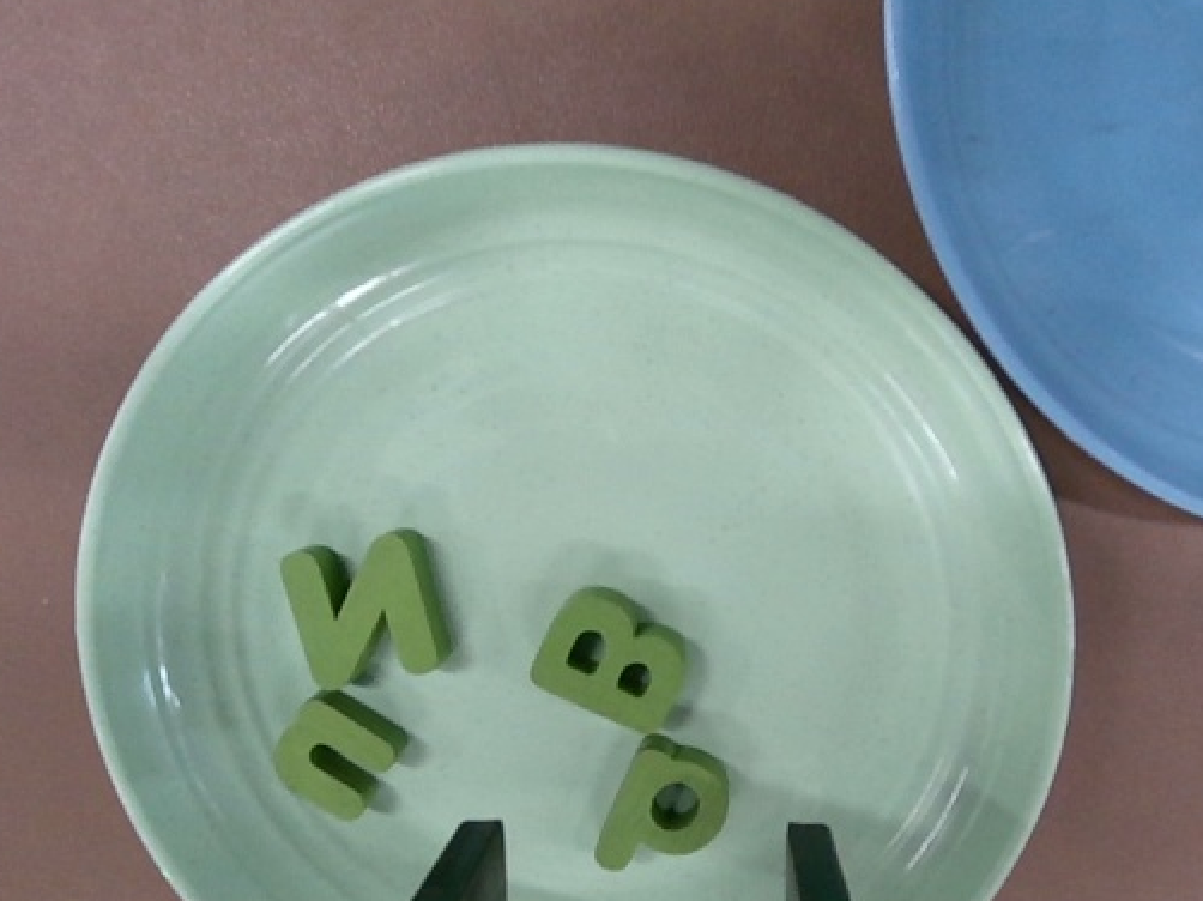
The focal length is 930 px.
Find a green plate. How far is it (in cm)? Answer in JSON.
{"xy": [549, 303], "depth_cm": 18.8}
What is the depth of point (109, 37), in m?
0.187
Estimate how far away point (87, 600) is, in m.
0.184
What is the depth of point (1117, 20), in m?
0.175
